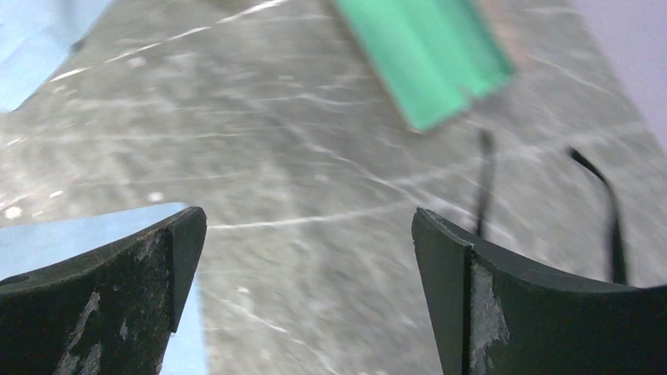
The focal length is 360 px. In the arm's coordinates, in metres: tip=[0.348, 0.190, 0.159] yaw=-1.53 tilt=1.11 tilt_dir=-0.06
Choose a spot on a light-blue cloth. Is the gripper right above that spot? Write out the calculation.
Light-blue cloth: at (28, 246)
Going straight down, the gripper lands at: (278, 237)
Gap right in the picture ≈ -0.177 m
Gap up in the picture ≈ -0.009 m
Picture right, in the arm's axes = (cos(yaw), sin(yaw)) = (cos(-1.53), sin(-1.53)) = (0.041, -0.999)
Picture up, in the arm's axes = (-sin(yaw), cos(yaw)) = (0.999, 0.041)
Move = gap right × picture right + gap up × picture up = -0.177 × (0.041, -0.999) + (-0.009) × (0.999, 0.041) = (-0.016, 0.176) m
Goal = tip + move = (0.348, 0.190) + (-0.016, 0.176) = (0.332, 0.366) m
Distance to move = √((-0.016)² + 0.176²) = 0.177 m
Lined up (within 0.02 m)? 0.177 ≥ 0.02, so no
